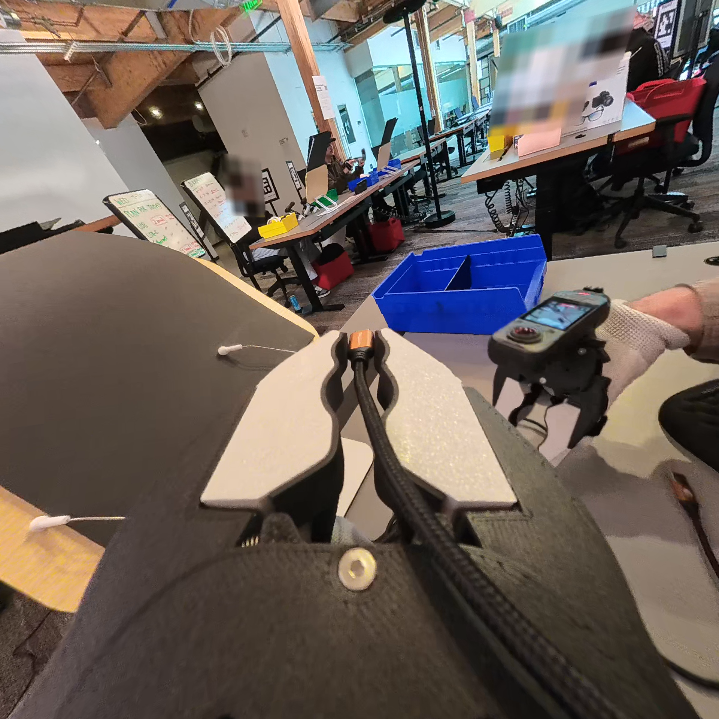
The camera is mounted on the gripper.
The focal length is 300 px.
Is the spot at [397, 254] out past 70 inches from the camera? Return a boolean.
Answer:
True
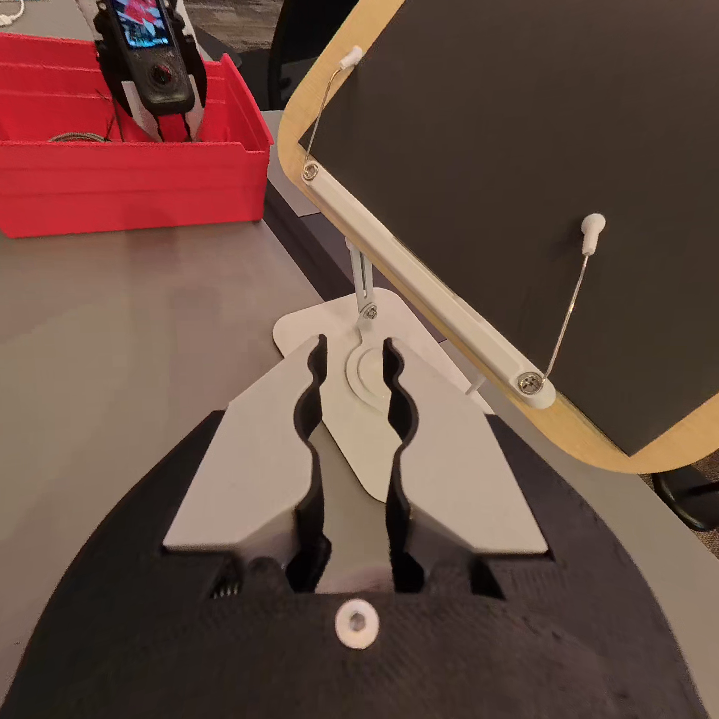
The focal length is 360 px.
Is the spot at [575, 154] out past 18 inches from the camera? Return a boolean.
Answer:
False
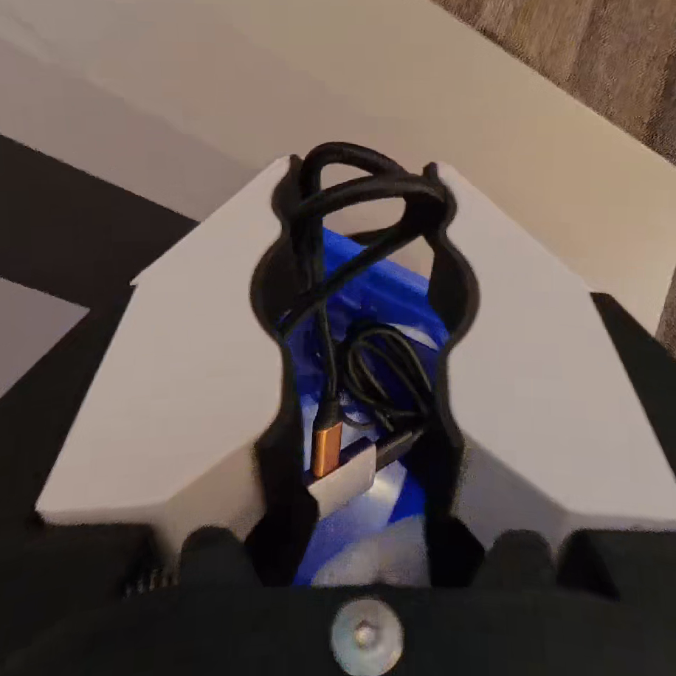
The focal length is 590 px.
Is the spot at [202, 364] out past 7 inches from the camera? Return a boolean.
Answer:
False
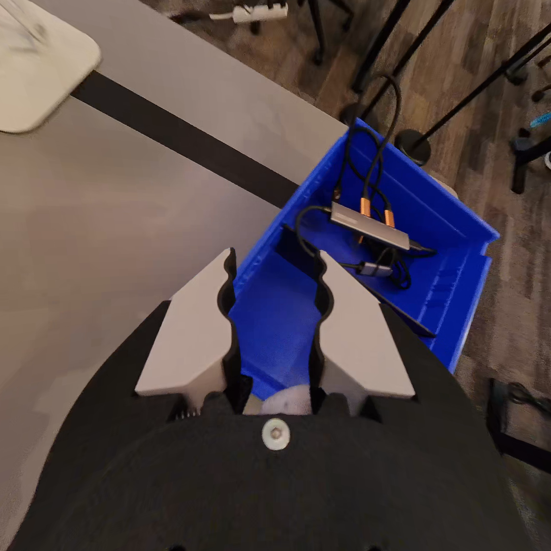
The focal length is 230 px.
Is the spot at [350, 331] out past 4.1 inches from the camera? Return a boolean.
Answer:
False
